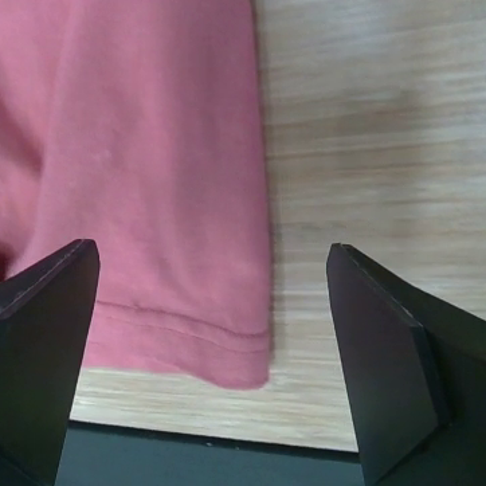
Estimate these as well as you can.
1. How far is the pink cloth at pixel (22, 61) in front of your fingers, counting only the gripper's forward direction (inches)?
Looks like 3.1 inches.
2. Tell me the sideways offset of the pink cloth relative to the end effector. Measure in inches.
Probably 2.7 inches to the left.
